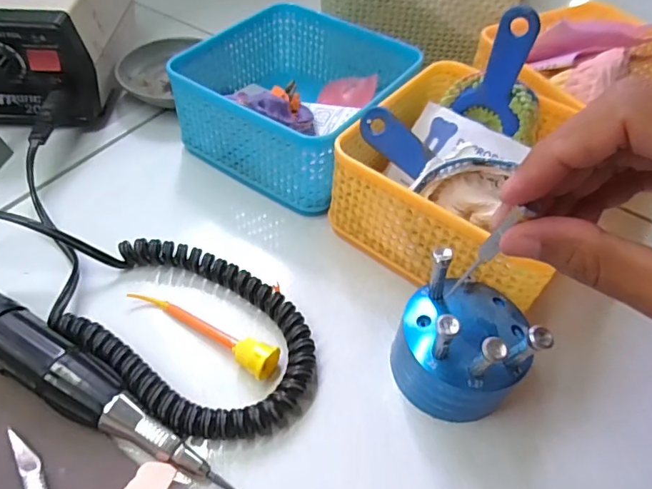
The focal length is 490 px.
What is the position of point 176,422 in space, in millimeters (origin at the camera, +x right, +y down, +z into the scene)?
(-68, 81, 217)

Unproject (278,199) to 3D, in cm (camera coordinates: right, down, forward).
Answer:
(-3.1, -2.9, 31.7)

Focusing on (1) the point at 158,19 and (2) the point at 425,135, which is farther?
(1) the point at 158,19

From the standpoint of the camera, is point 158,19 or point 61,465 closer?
point 61,465

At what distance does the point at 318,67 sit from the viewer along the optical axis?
401 millimetres

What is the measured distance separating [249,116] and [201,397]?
159mm

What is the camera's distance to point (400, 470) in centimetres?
22.2

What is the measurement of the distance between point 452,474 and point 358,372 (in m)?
0.06

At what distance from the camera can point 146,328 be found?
0.25 metres

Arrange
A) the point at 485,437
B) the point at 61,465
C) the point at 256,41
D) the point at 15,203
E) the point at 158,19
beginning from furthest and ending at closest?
the point at 158,19 > the point at 256,41 > the point at 15,203 > the point at 485,437 > the point at 61,465

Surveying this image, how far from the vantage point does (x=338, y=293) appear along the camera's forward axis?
0.929ft

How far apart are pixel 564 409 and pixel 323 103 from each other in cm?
25.7

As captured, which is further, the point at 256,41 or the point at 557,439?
the point at 256,41

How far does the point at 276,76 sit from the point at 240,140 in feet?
0.44

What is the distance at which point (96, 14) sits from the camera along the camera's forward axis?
0.34 meters

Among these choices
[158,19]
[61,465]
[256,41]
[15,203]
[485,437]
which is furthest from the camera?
[158,19]

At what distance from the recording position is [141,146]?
358 mm

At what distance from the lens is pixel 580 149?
14.6cm

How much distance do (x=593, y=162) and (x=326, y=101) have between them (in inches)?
9.86

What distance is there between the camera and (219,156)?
0.33 meters

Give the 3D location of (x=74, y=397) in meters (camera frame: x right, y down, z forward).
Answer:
(-0.113, 0.069, 0.213)

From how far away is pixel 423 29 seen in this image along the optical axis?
402 mm

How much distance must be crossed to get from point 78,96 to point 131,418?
24.3cm
